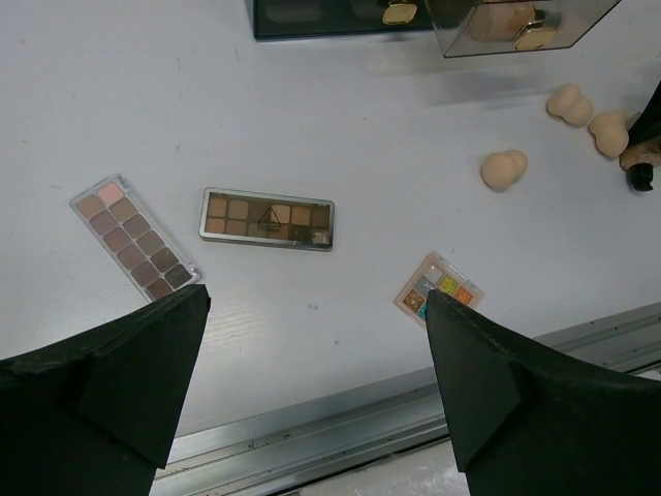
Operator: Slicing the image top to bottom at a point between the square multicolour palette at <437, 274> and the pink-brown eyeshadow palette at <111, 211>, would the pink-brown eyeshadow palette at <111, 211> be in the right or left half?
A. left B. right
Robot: A
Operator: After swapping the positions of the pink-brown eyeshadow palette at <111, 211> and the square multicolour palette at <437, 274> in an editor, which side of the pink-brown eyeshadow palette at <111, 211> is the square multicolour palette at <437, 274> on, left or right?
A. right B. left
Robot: B
